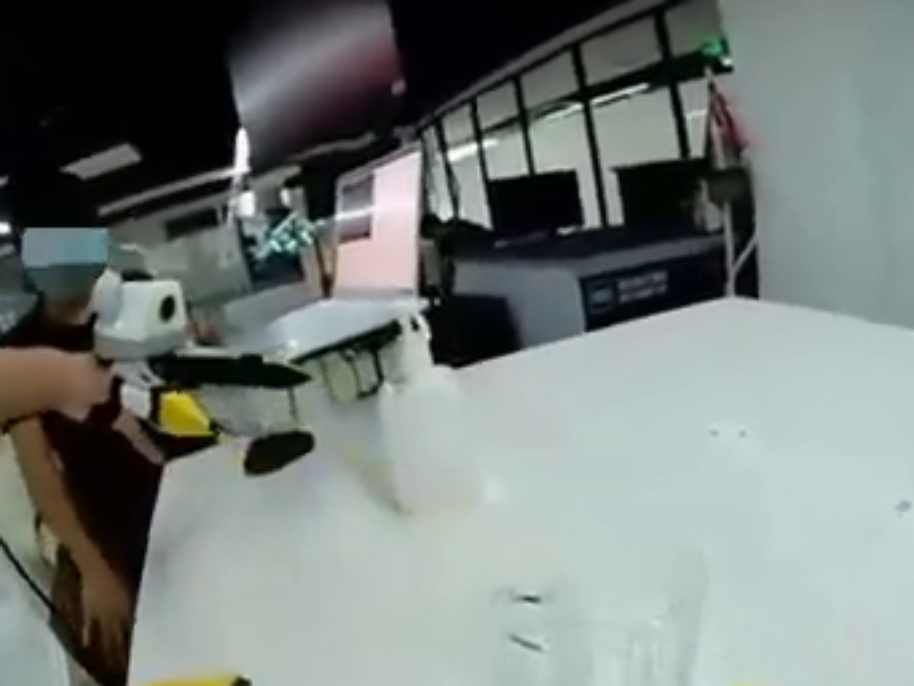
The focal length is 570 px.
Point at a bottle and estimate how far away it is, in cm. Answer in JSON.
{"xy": [430, 443], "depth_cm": 49.6}
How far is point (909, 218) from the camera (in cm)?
207.7
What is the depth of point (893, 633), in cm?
26.0
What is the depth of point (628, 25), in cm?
321.4
